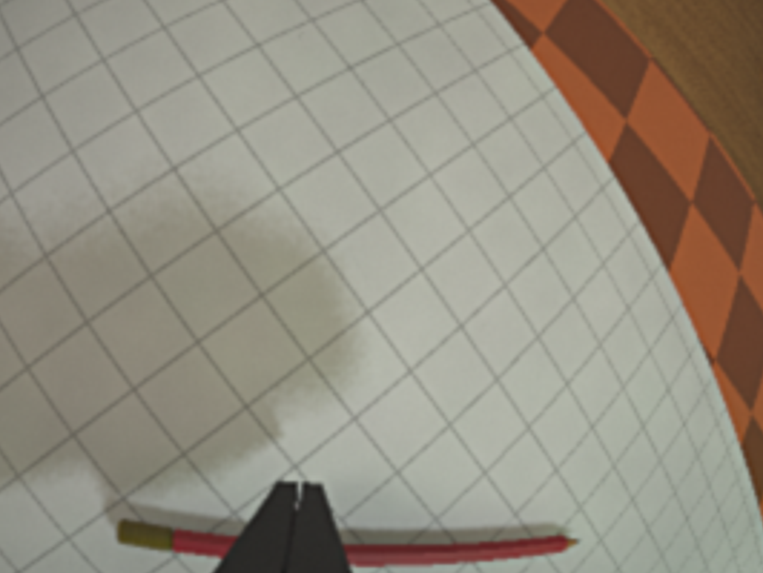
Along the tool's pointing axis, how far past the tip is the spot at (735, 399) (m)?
0.063m
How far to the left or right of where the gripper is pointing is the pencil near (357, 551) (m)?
0.014m right
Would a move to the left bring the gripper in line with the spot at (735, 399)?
no
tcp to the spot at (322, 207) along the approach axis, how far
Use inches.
2.1in
